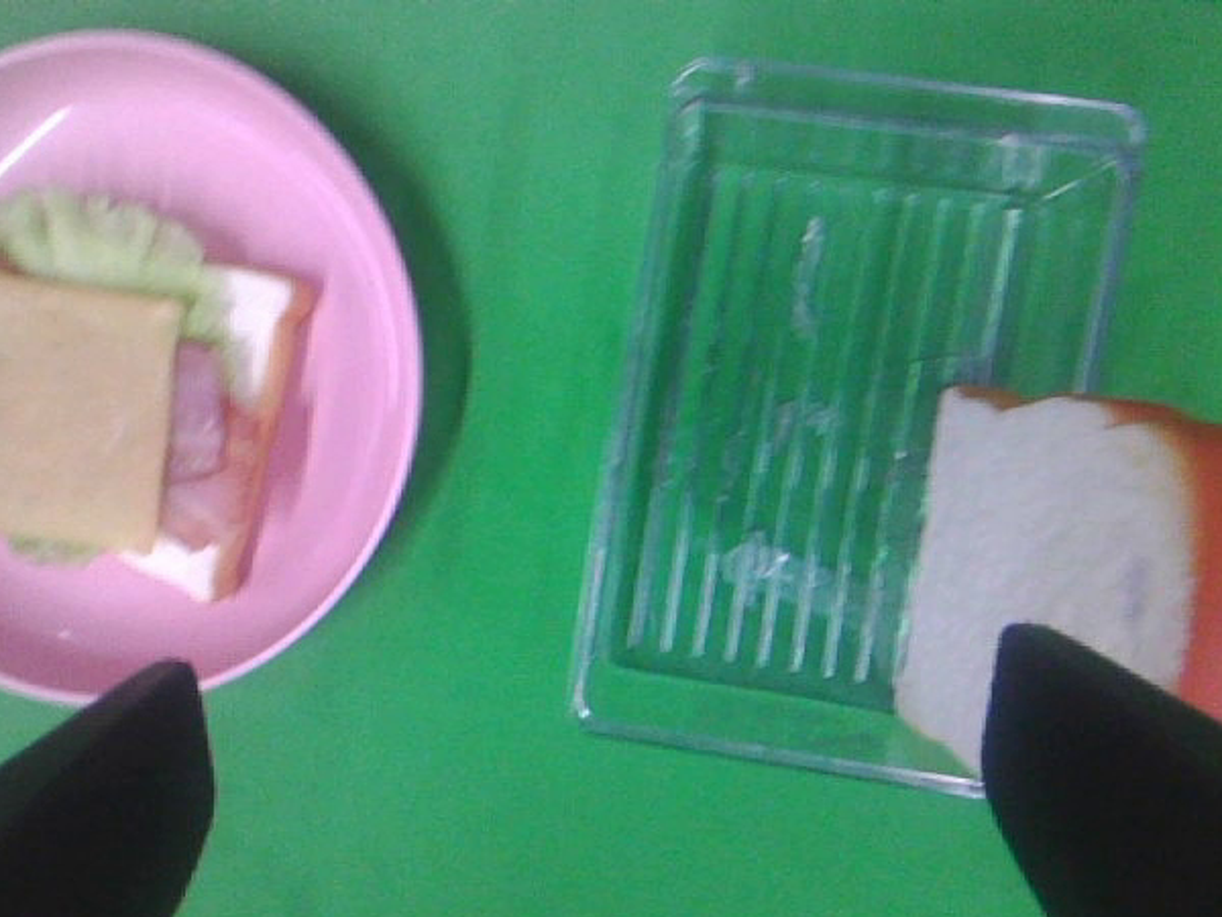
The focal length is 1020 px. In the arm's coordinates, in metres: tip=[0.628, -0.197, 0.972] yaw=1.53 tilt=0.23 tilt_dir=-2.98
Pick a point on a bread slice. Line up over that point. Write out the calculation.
Bread slice: at (1070, 559)
Spot straight below the gripper: (593, 447)
Error right in the picture ≈ 0.116 m
Error up in the picture ≈ -0.011 m
Picture right, in the arm's axes = (cos(yaw), sin(yaw)) = (cos(1.53), sin(1.53)) = (0.041, 0.999)
Picture up, in the arm's axes = (-sin(yaw), cos(yaw)) = (-0.999, 0.041)
Move = error right × picture right + error up × picture up = 0.116 × (0.041, 0.999) + (-0.011) × (-0.999, 0.041) = (0.016, 0.115) m
Target = tip + move = (0.628, -0.197) + (0.016, 0.115) = (0.644, -0.082) m
Distance to move = √(0.016² + 0.115²) = 0.116 m
Lined up already (within 0.02 m)? 0.116 ≥ 0.02, so no
